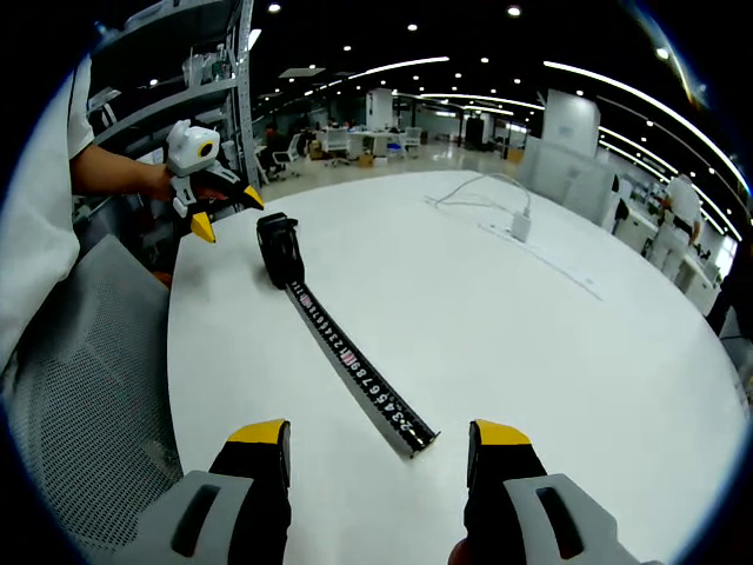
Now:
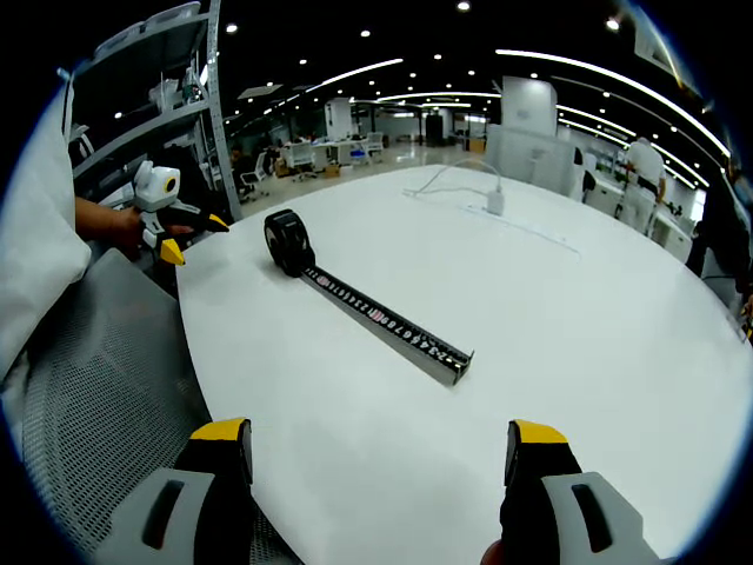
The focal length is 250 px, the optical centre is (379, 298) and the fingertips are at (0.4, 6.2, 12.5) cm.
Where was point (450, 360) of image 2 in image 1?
[413, 432]
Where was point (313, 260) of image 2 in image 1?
[302, 273]
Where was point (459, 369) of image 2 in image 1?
[421, 444]
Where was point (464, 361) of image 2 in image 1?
[428, 437]
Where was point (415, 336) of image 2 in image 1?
[383, 393]
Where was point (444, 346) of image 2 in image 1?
[410, 415]
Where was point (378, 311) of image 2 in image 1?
[351, 353]
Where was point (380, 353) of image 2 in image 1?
[342, 403]
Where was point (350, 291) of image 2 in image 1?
[328, 320]
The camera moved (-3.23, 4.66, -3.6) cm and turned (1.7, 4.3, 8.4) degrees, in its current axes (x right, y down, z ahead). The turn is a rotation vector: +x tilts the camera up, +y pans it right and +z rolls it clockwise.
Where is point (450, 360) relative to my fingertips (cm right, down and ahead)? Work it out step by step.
Same point in image 1: (413, 432)
Lens distortion: too large to triangulate
Depth by eye ≈ 19.6 cm
Right of the camera ≈ 5.8 cm
Down from the camera ≈ 5.2 cm
Offset = (right, down, depth) - fingertips = (5.8, 5.2, 19.6) - (0.4, 6.2, 12.5) = (5.4, -1.0, 7.1) cm
Between the fingers? no
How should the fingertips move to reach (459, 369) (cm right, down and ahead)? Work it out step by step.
Same point in image 1: (421, 444)
Lens distortion: too large to triangulate
Depth by eye ≈ 18.7 cm
Right of the camera ≈ 6.4 cm
Down from the camera ≈ 5.7 cm
Offset = (right, down, depth) - fingertips = (6.4, 5.7, 18.7) - (0.4, 6.2, 12.5) = (6.0, -0.5, 6.2) cm
Between the fingers? no
